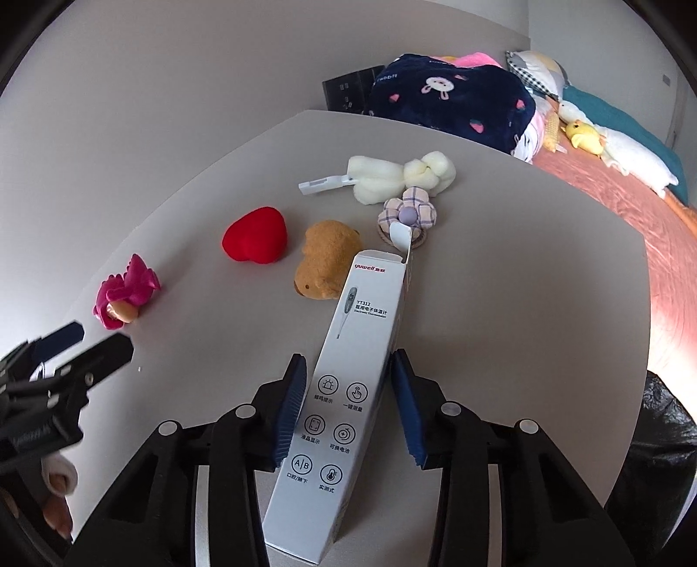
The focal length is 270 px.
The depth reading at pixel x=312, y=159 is twenty-five centimetres.
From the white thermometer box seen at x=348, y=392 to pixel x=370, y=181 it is thirteen centimetres.
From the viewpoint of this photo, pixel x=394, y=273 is twelve centimetres away.
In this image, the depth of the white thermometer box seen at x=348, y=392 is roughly nine centimetres.
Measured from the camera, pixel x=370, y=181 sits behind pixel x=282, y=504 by nine centimetres.
